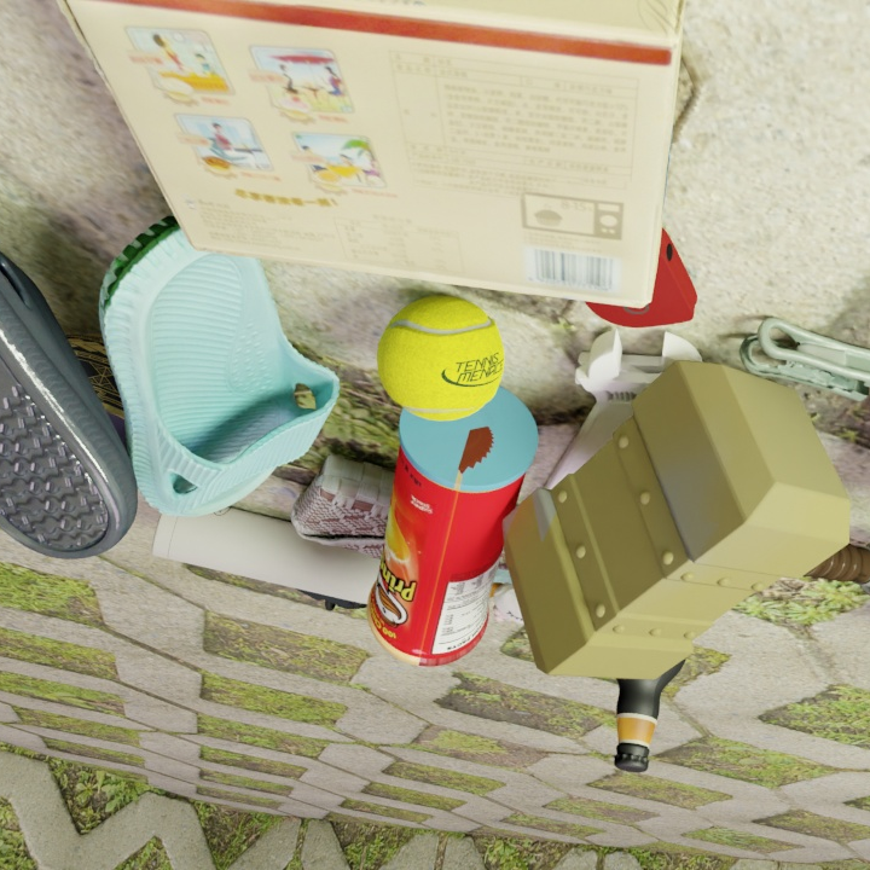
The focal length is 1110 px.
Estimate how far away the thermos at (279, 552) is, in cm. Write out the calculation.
Opposite edges: (157, 523), (376, 575)
Real span parallel to the image plane ≈ 18.8 cm
Span in the image = √((376 − 157)² + (575 − 523)²) = 225 px
Depth = focal length × real span / span in the image = 1110 × 18.8 / 225 = 92.7 cm
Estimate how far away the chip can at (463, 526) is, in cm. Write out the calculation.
Opposite edges: (498, 388), (448, 663)
Real span parallel to the image plane ≈ 18.1 cm
Span in the image = √((498 − 448)² + (663 − 388)²) = 280 px
Depth = focal length × real span / span in the image = 1110 × 18.1 / 280 = 71.8 cm
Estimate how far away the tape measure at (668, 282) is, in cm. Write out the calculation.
Opposite edges: (591, 310), (670, 236)
Real span parallel to the image plane ≈ 5.2 cm
Span in the image = √((670 − 591)² + (310 − 236)²) = 108 px
Depth = focal length × real span / span in the image = 1110 × 5.2 / 108 = 53.4 cm
